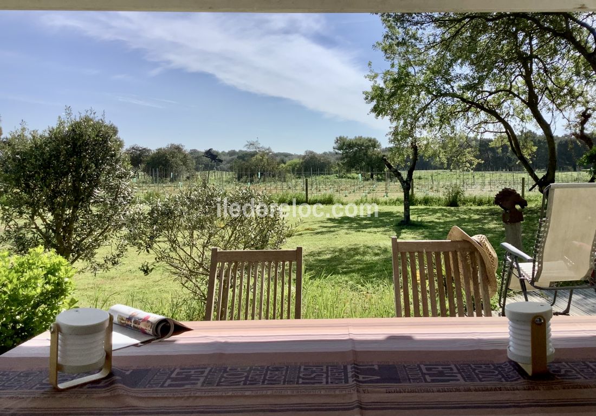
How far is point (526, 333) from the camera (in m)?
1.00
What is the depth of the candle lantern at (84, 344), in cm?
96.0
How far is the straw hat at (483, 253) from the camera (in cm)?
198.6
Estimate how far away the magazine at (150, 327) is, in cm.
131.4
